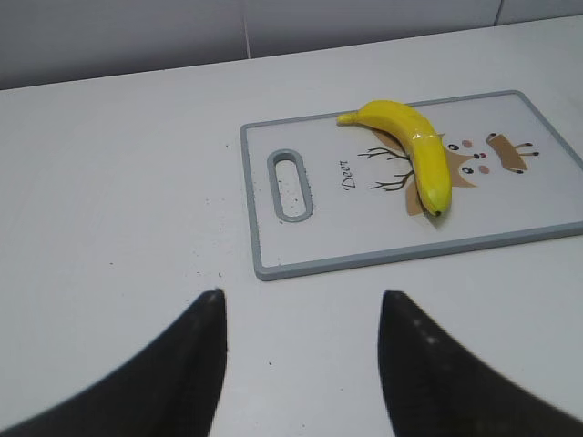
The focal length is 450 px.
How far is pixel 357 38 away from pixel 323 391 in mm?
545

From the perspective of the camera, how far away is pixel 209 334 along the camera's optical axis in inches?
3.83

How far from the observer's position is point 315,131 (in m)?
0.551

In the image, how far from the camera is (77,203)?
487 millimetres

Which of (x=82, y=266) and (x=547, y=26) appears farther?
(x=547, y=26)

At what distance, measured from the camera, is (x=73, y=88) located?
2.086ft

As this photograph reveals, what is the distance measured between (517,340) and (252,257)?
238mm

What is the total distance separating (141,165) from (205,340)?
46.5cm

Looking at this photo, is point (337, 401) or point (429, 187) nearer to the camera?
point (337, 401)

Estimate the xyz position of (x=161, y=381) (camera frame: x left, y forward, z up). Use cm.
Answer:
(2.2, 7.5, -2.9)

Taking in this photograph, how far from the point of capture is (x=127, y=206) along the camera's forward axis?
1.582 ft

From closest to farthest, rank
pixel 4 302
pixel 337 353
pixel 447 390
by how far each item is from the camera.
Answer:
pixel 447 390 → pixel 337 353 → pixel 4 302

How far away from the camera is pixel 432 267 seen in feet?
1.367

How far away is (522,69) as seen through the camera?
0.628 metres

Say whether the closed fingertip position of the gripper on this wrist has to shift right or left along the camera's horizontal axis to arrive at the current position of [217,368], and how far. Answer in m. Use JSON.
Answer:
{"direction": "left", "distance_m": 0.021}

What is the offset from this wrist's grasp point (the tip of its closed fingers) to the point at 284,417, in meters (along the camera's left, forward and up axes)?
(0.010, 0.214, -0.125)

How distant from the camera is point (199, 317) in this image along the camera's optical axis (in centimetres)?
9.9

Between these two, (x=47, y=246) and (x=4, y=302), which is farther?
(x=47, y=246)

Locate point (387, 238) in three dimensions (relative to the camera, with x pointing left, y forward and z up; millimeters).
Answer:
(-90, 435, -33)

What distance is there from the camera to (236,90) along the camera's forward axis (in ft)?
2.034

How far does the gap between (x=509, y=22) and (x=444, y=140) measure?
337mm

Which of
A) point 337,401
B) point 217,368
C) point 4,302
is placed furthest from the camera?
point 4,302

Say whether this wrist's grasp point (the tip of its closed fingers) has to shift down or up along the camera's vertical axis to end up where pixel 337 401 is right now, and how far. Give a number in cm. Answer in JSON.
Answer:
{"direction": "down", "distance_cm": 11.6}

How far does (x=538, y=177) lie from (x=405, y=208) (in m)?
0.151

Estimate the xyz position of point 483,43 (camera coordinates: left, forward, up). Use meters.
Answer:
(-0.283, 0.678, 0.244)

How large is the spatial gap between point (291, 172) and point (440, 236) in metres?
0.176

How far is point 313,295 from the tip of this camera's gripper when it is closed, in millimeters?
286
